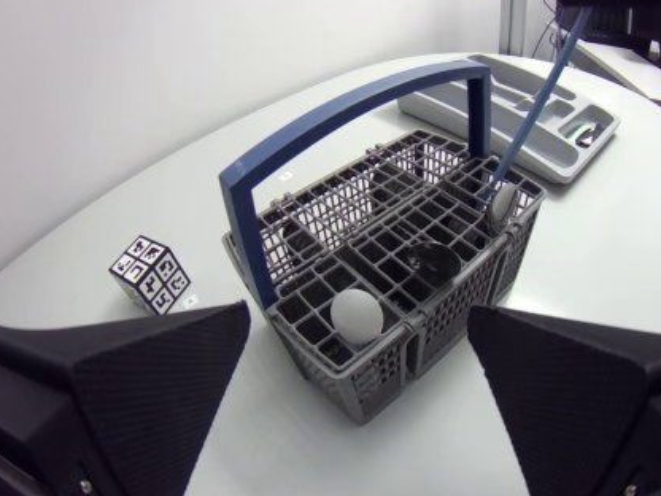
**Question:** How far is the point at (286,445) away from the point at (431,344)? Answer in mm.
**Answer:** Just about 145 millimetres.

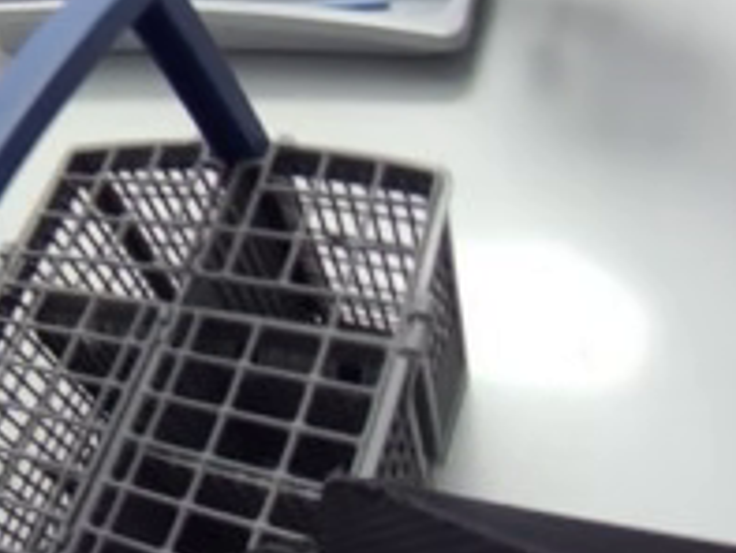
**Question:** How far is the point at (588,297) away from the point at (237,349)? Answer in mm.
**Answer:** Just about 180 millimetres.

